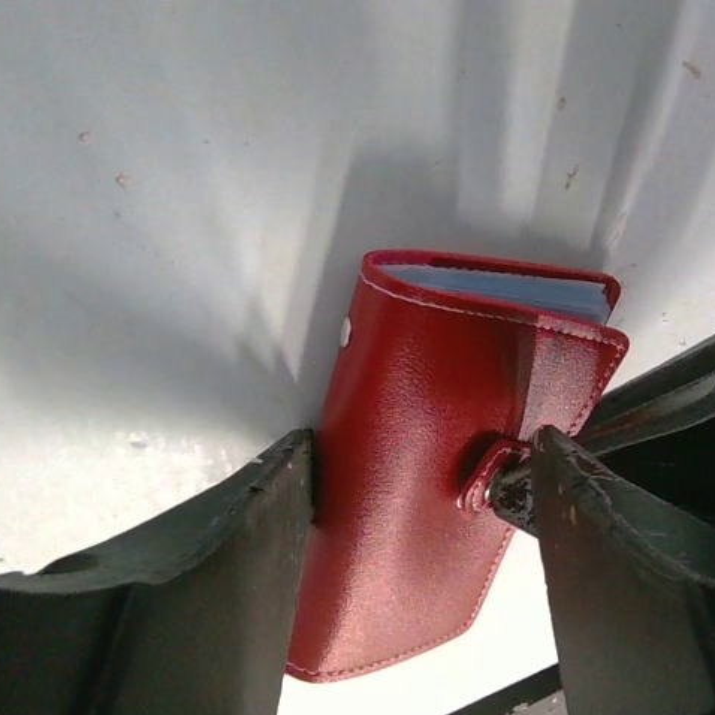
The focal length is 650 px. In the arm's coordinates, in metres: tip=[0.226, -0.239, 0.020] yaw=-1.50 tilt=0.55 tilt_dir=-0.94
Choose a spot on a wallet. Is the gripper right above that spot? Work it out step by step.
Wallet: at (477, 359)
Where the gripper would land: (421, 442)
Offset right in the picture ≈ 0.014 m
Offset up in the picture ≈ 0.019 m
Picture right, in the arm's axes = (cos(yaw), sin(yaw)) = (cos(-1.50), sin(-1.50)) = (0.071, -0.997)
Picture up, in the arm's axes = (-sin(yaw), cos(yaw)) = (0.997, 0.071)
Move = offset right * picture right + offset up * picture up = 0.014 * (0.071, -0.997) + 0.019 * (0.997, 0.071) = (0.020, -0.013) m
New position = tip + move = (0.226, -0.239) + (0.020, -0.013) = (0.246, -0.252) m
Distance to move = sqrt(0.020^2 + (-0.013)^2) = 0.024 m
Lined up (within 0.02 m)? 0.024 >= 0.02, so no
